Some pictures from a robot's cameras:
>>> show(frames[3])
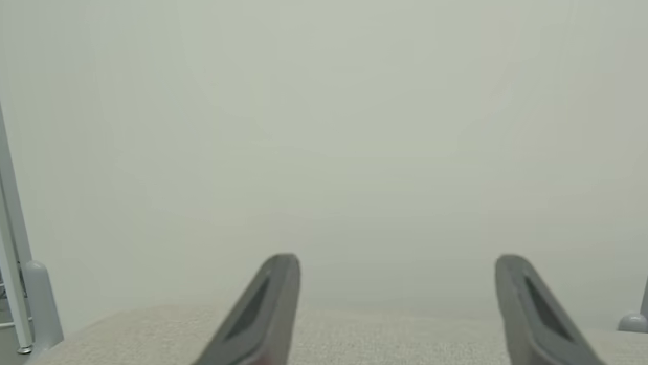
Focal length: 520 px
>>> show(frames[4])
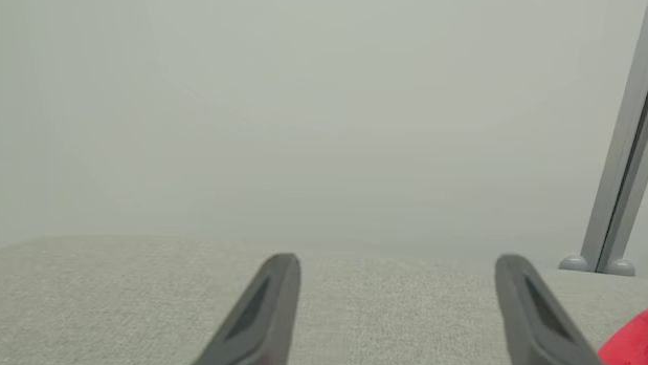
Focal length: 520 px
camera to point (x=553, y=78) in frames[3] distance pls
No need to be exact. 62 cm
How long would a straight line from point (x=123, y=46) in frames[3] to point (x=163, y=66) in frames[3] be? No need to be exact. 6 cm
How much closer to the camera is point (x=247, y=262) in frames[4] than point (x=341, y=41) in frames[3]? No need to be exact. 26 cm
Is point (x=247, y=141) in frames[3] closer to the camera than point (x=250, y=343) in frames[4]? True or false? false
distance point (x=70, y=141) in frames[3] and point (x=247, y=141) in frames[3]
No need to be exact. 28 cm
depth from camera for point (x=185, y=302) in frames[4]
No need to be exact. 36 cm
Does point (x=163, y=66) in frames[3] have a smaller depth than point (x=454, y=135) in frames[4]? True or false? false
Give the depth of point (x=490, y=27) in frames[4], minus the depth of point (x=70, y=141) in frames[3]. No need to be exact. -22 cm
